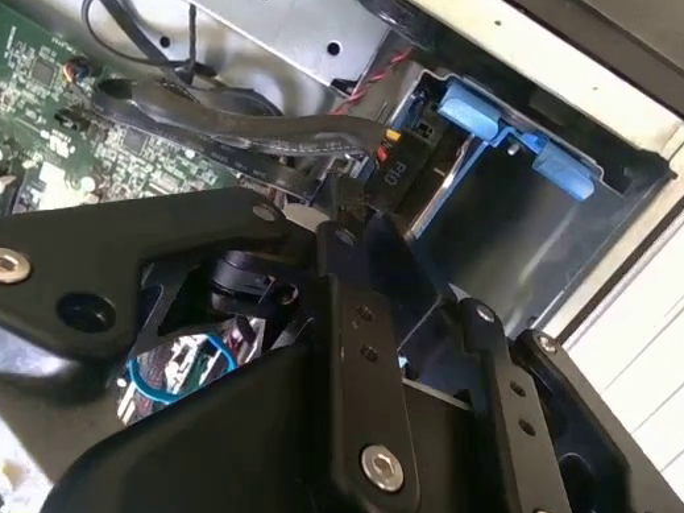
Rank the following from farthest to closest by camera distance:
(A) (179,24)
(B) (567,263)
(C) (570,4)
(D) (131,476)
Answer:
(A) (179,24), (B) (567,263), (C) (570,4), (D) (131,476)

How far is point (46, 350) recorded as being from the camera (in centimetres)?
6.3

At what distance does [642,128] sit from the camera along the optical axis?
0.12m

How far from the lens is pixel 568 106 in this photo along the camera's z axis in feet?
0.43

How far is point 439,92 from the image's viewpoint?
0.475 ft

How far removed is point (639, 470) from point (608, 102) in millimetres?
81

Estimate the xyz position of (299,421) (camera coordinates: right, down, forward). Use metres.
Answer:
(-0.006, 0.024, 0.076)

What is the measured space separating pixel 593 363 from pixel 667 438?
0.08 metres

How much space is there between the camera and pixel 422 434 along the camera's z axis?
8.2cm

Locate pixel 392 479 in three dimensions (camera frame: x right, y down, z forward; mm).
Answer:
(6, 28, 65)

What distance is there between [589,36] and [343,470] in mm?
108

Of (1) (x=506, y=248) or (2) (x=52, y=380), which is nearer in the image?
(2) (x=52, y=380)

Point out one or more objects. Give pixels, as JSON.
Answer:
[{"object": "flat black wire", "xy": [257, 128]}, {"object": "plug", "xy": [394, 165]}]

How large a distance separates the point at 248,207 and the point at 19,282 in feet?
0.16

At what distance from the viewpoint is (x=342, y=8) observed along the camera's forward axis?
0.18 m

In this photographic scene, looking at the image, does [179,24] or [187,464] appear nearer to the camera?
[187,464]

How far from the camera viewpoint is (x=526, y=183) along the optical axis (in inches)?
8.65

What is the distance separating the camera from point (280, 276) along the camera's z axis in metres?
0.11
